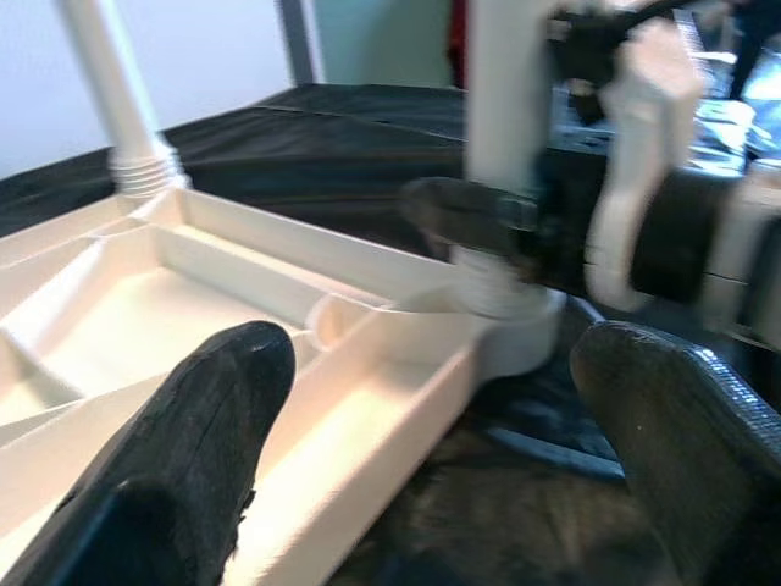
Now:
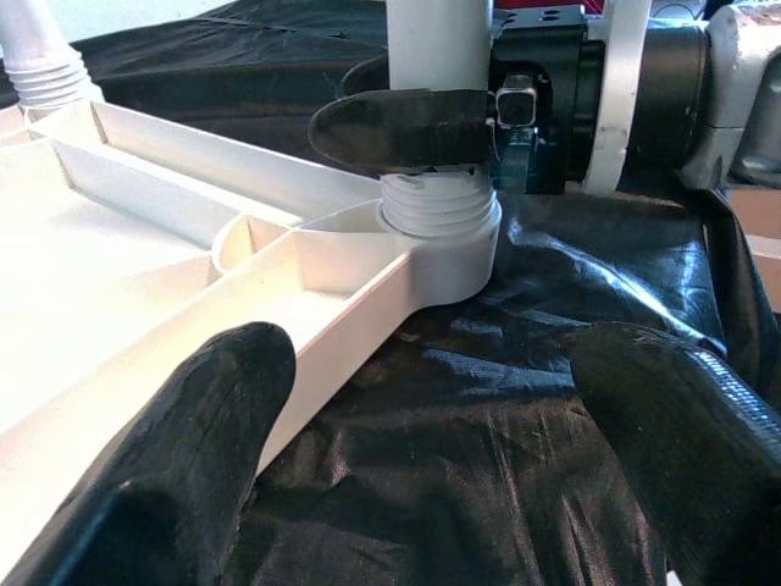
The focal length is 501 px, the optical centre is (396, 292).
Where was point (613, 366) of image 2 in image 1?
on the gripper
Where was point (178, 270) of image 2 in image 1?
hidden
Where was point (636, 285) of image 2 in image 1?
hidden
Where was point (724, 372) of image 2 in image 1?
on the gripper
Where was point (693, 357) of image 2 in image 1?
on the gripper
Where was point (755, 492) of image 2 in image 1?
on the gripper
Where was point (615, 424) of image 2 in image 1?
on the gripper
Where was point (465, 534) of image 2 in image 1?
out of view
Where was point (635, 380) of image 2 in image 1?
on the gripper
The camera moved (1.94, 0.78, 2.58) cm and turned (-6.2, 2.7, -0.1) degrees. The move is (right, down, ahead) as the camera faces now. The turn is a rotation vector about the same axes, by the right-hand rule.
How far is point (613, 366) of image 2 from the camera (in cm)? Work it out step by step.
In image 1: it moves with the camera, so can't triangulate
Depth ≈ 8.6 cm
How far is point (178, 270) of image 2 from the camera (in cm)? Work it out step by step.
In image 1: hidden, so can't triangulate
Depth ≈ 21.1 cm
